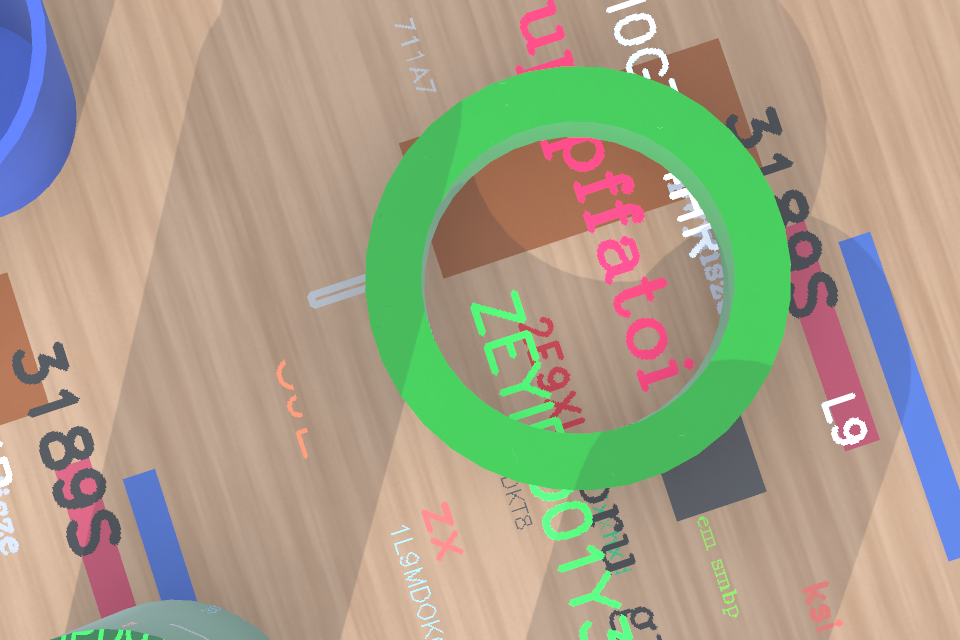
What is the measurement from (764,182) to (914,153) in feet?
0.161

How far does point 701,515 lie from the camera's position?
519 mm

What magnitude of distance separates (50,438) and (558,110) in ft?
0.500

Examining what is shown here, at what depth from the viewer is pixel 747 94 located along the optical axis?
1.726 feet

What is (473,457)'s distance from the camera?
0.496 meters

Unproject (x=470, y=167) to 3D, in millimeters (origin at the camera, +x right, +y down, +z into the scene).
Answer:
(-2, -38, 507)

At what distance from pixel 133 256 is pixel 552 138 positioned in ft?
0.363

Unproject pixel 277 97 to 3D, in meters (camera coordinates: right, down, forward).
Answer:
(-0.052, -0.057, 0.527)

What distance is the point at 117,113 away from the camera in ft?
1.728

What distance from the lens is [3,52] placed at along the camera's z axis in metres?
0.524

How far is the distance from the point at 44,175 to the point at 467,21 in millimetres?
114

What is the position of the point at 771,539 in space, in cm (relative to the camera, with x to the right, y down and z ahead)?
(7.3, 5.5, 51.8)

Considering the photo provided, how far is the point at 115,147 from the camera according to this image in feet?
1.726

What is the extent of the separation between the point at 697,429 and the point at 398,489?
7.8cm

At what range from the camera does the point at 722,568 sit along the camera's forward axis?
51.8cm

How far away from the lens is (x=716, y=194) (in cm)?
50.0

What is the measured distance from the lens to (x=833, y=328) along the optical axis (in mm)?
522
